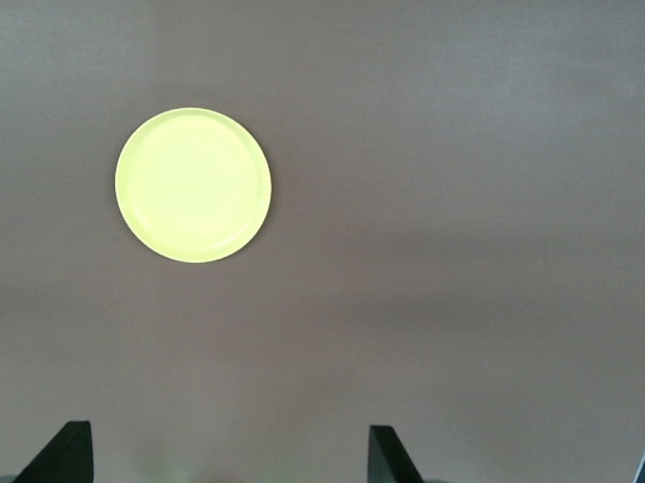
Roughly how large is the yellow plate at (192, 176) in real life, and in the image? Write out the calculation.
Physical size ≈ 18.5 cm
Edges: (115, 185), (270, 185)
Size in pixels = 270 − 115 = 155 px
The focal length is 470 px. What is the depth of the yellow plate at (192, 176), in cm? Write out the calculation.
Depth = focal length × physical size / size in pixels = 470 × 18.5 / 155 = 56.1 cm
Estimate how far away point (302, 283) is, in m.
0.618
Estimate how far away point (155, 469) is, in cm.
69.7
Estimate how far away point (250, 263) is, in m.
0.607
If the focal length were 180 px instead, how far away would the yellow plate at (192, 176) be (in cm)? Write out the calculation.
Depth = focal length × physical size / size in pixels = 180 × 18.5 / 155 = 21.5 cm
